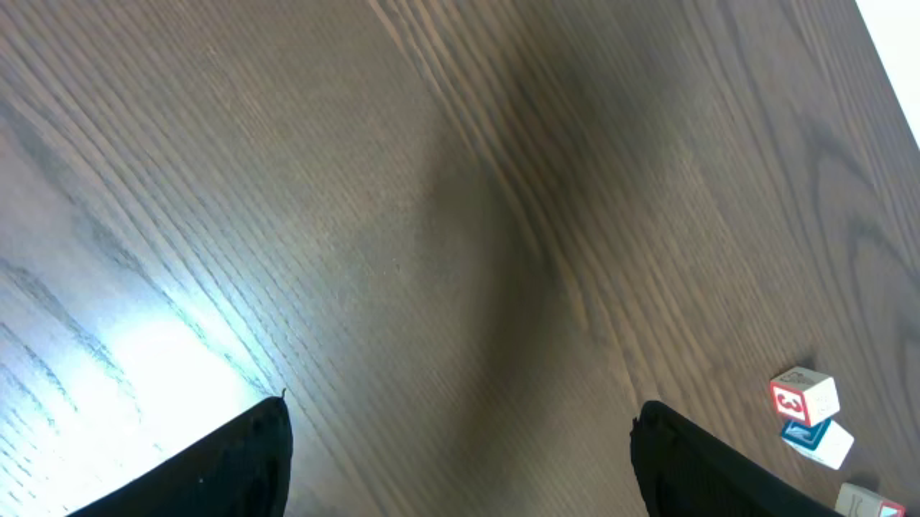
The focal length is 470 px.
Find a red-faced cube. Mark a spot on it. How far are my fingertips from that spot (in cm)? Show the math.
Where the fingertips would meet: pixel (459, 424), depth ~ 9.5 cm
Red-faced cube: pixel (802, 389), depth ~ 35.1 cm
Forward = object depth - fingertip depth = 35.1 - 9.5 = 25.6 cm
Right of the fingertips ~ 25.9 cm
Down from the fingertips ~ 6.6 cm
Distance = sqrt(forward**2 + right**2 + down**2) = sqrt(25.6**2 + 25.9**2 + 6.6**2) = 37.0 cm
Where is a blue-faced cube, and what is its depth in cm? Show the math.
Location: (822, 443)
Opposite edges: (807, 457), (826, 420)
Size in the image = sqrt((826 - 807)**2 + (457 - 420)**2) = 42 px
Actual size ~ 3.2 cm
Depth = focal length * actual size / size in the image = 470 * 3.2 / 42 = 35.8 cm
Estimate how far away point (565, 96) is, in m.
0.316
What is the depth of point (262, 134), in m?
0.265
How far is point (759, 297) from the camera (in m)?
0.370
